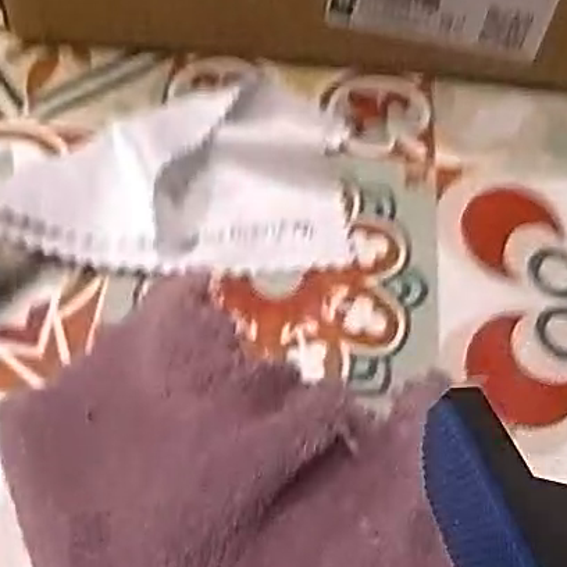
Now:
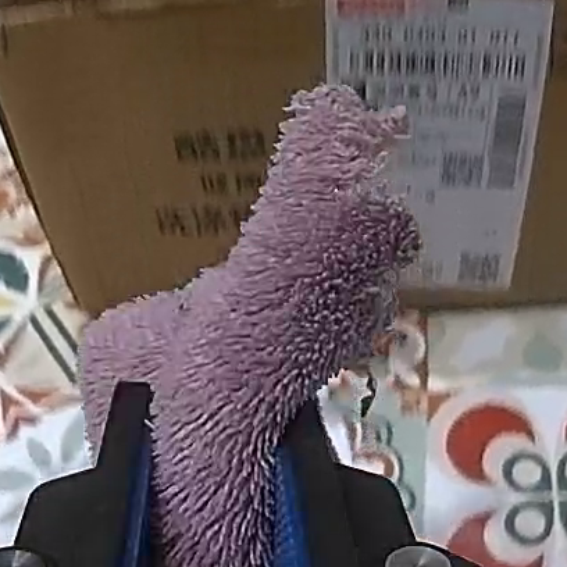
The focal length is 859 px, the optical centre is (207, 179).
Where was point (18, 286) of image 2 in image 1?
out of view
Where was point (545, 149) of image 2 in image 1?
out of view
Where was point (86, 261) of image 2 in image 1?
out of view
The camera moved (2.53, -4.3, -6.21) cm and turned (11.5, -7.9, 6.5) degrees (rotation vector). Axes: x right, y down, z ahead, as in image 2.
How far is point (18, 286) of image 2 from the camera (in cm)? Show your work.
Match in image 1: out of view, so can't triangulate
Depth: about 40.7 cm
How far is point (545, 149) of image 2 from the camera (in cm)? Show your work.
Match in image 1: out of view, so can't triangulate
Depth: about 28.0 cm
